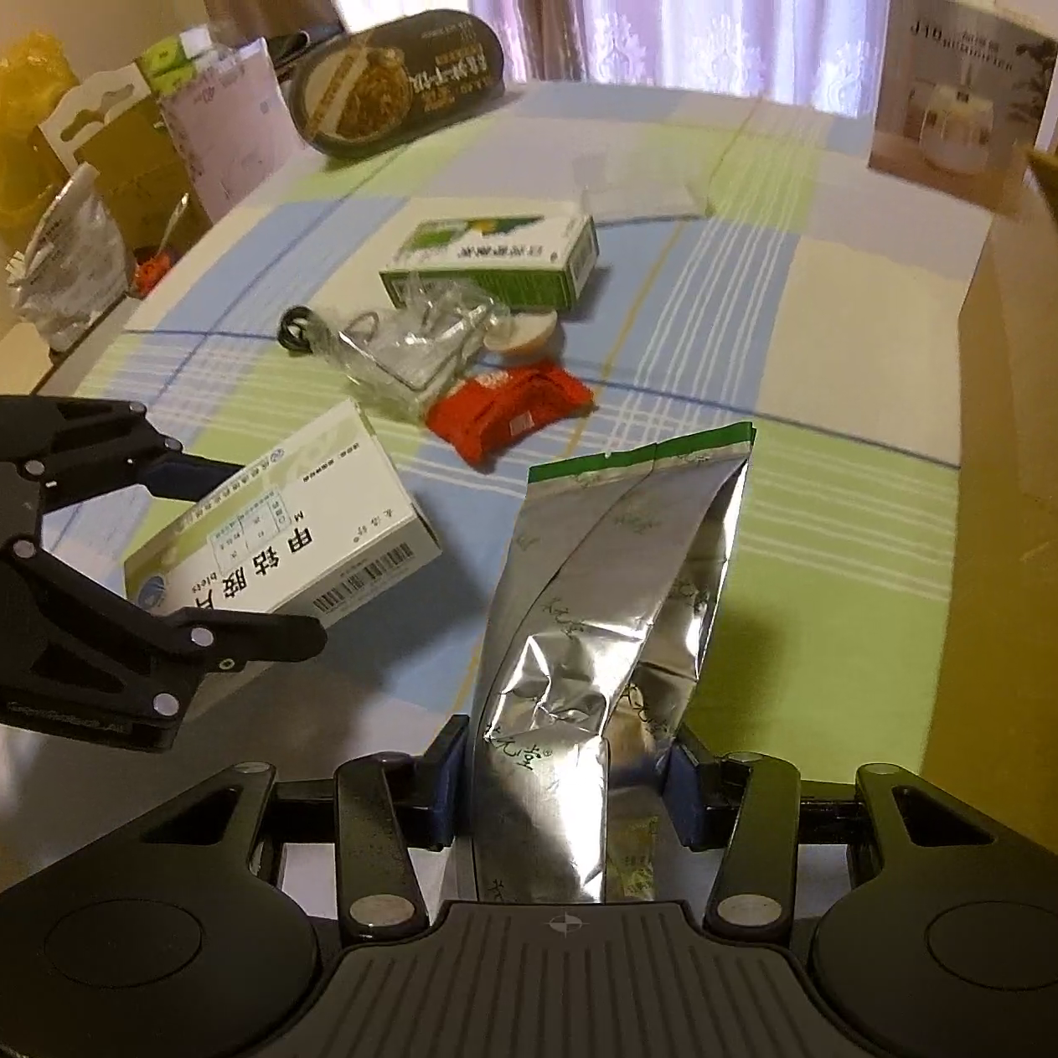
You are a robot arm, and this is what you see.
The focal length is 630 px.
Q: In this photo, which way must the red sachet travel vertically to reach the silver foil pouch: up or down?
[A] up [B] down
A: B
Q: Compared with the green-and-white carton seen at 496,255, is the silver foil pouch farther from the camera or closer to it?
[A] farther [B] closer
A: B
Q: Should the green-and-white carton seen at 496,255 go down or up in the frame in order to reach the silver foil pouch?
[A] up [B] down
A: B
